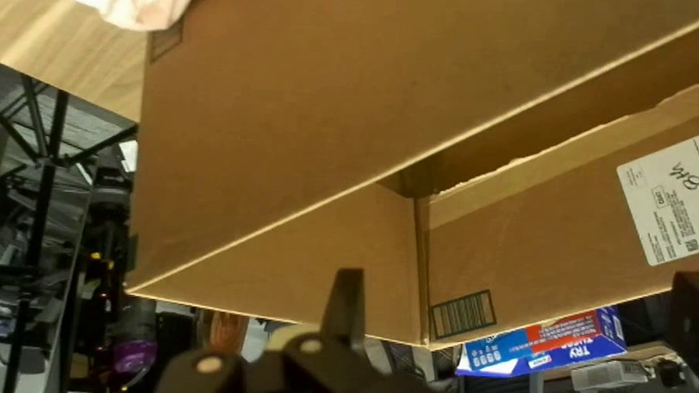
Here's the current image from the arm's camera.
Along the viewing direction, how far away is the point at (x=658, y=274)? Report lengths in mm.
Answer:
Approx. 486 mm
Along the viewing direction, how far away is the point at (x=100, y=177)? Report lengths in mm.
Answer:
Approx. 2130 mm
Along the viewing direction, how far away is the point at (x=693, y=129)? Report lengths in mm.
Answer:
Approx. 500 mm
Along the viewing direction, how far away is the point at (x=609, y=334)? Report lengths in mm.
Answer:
Approx. 834 mm
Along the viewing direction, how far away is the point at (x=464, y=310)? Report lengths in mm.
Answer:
Approx. 604 mm
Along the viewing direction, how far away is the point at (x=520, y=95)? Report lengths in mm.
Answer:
Approx. 234 mm
